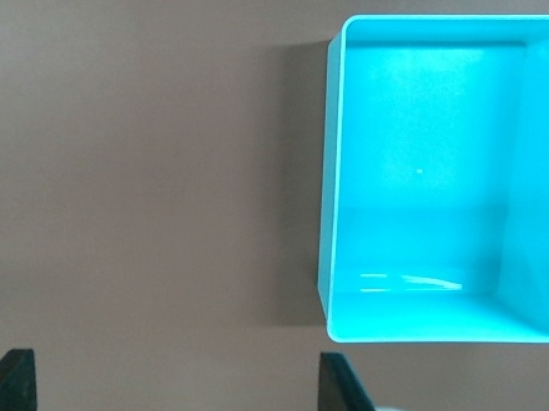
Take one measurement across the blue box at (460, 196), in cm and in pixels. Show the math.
Real size ~ 31.9 cm
Edges: (454, 340), (468, 16)
Size in the image = sqrt((468 - 454)**2 + (340 - 16)**2) = 324 px
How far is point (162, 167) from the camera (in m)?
0.562
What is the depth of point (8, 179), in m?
0.567
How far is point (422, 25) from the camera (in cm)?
46.2
